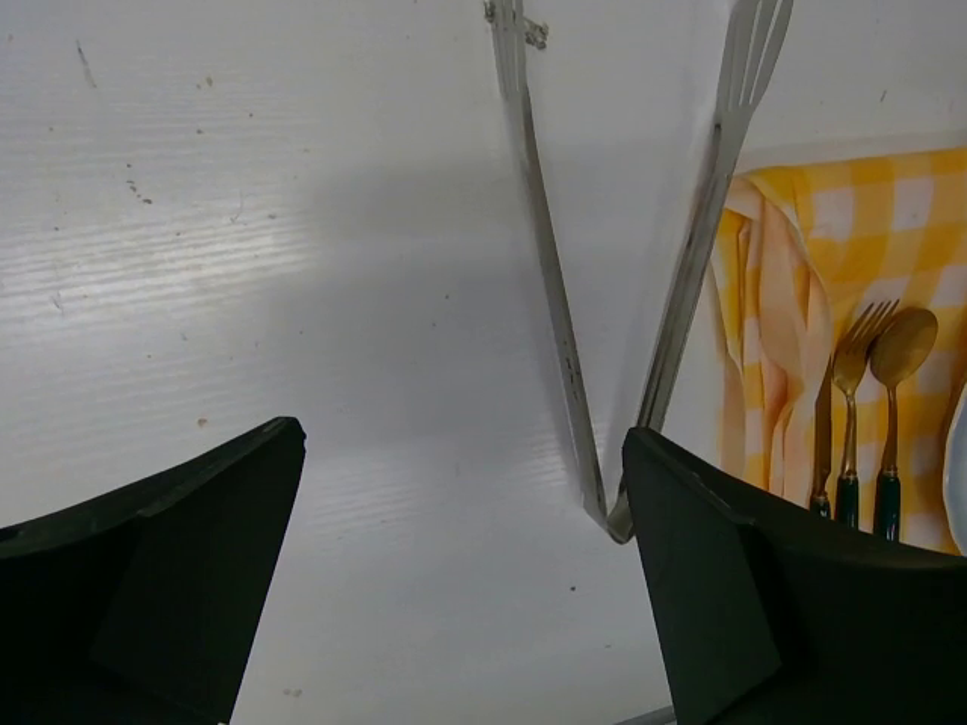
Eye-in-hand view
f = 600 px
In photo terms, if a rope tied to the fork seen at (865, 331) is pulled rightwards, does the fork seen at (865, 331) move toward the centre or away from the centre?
away from the centre
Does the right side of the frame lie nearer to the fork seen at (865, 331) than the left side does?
yes
